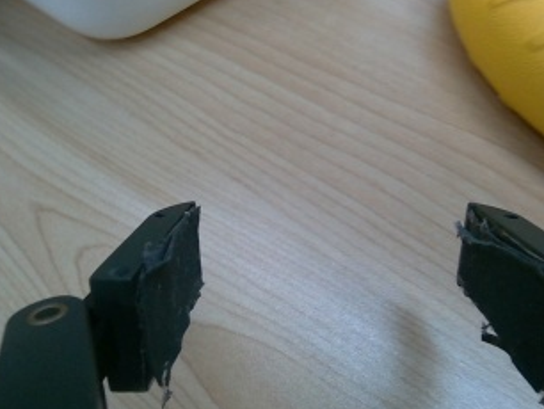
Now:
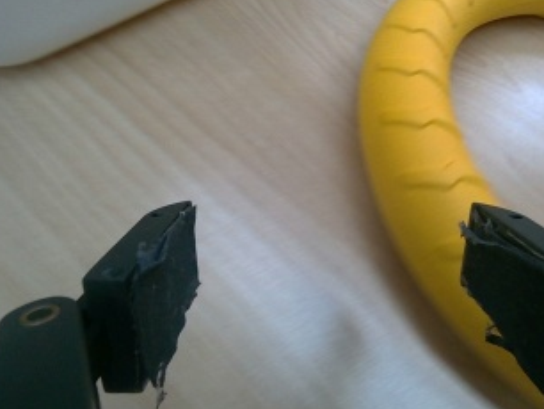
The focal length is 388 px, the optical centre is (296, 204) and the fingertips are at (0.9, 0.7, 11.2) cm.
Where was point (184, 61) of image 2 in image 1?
[274, 16]
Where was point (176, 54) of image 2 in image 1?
[266, 12]
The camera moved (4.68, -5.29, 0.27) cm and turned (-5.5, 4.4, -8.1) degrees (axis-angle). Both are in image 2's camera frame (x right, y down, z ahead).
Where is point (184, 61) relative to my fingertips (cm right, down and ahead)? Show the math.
Match in image 1: (274, 16)
Lens distortion: small
Corrected for the turn = (274, 16) rotated by (5.5, -4.4, 8.1) degrees = (273, -37)
Shift in y = -37 - 61 = -98 px
Pixels from centre = -37 - 204 = -241 px
Depth = (focal length * move down - pixels from centre * move ahead) / shift = (388 * (-5.29) - (-241) * 0.27) / (-98) = (-2052.52 - (-65.07)) / (-98) = -1987.45 / (-98) = 20.3 cm
Right of the camera = (x - centre x) * depth / focal length = (184 - 296) * 20.3 / 388 = -5.9 cm
Down from the camera = (y - centre y) * depth / focal length = (61 - 204) * 20.3 / 388 = -7.5 cm
From the fingertips = (right, down, depth) - fingertips = (-5.9, -7.5, 20.3) - (0.9, 0.7, 11.2) = (-6.8, -8.2, 9.1) cm
Is that point where the fingertips would close? no
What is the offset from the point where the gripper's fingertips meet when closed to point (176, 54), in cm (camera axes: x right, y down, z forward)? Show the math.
Match in image 1: (266, 12)
Lens distortion: small
Corrected for the turn = (266, 12) rotated by (5.5, -4.4, 8.1) degrees = (265, -43)
Shift in y = -43 - 54 = -97 px
Pixels from centre = -43 - 204 = -247 px
Depth = (focal length * move down - pixels from centre * move ahead) / shift = (388 * (-5.29) - (-247) * 0.27) / (-97) = (-2052.52 - (-66.69)) / (-97) = -1985.83 / (-97) = 20.5 cm
Right of the camera = (x - centre x) * depth / focal length = (176 - 296) * 20.5 / 388 = -6.3 cm
Down from the camera = (y - centre y) * depth / focal length = (54 - 204) * 20.5 / 388 = -7.9 cm
From the fingertips = (right, down, depth) - fingertips = (-6.3, -7.9, 20.5) - (0.9, 0.7, 11.2) = (-7.2, -8.6, 9.3) cm
Is that point where the fingertips would close? no
